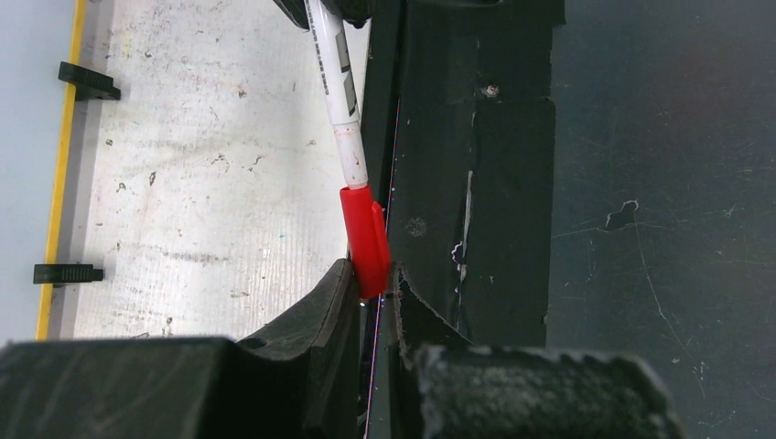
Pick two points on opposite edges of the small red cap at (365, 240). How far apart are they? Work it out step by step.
True span ≈ 1.3 cm
Edges: (350, 244), (386, 237)
Span in pixels = √((386 − 350)² + (244 − 237)²) = 37 px
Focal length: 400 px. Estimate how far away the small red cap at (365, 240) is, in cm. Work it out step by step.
Depth = focal length × true span ÷ span in pixels = 400 × 1.3 ÷ 37 = 14.1 cm
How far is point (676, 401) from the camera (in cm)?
31.1
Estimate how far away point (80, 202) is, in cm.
29.8
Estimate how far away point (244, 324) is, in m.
0.296
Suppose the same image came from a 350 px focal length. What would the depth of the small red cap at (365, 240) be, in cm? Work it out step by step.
Depth = focal length × true span ÷ span in pixels = 350 × 1.3 ÷ 37 = 12.3 cm
